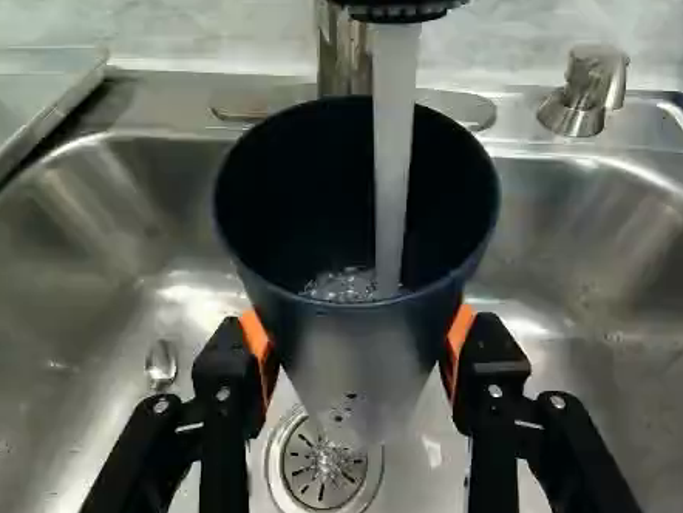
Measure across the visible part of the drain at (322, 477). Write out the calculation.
True size ~ 10.7 cm
Edge pixels: (267, 450), (370, 501)
Size in pixels = sqrt((370 - 267)**2 + (501 - 450)**2) = 115 px
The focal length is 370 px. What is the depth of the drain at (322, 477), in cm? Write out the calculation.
Depth = focal length * true size / size in pixels = 370 * 10.7 / 115 = 34.4 cm
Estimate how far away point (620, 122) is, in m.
0.32
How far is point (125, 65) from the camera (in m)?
0.41
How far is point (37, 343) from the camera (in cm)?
32.6
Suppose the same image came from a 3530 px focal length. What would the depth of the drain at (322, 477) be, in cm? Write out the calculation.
Depth = focal length * true size / size in pixels = 3530 * 10.7 / 115 = 328.4 cm
